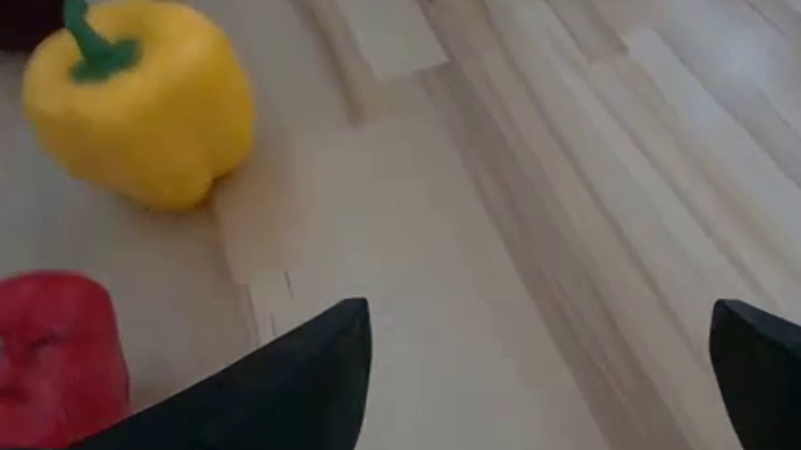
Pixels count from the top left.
Which horizontal direction, as seen in the wrist camera image, should the red bell pepper at pixel (6,357) be moved so it's aligned with the gripper?
right
Which horizontal direction in the frame should the gripper slide to get away from the yellow pepper at pixel (139,94)?
right
Starting from the yellow pepper at pixel (139,94), which way in the image do you go to reach the red bell pepper at pixel (6,357): up or down?
down
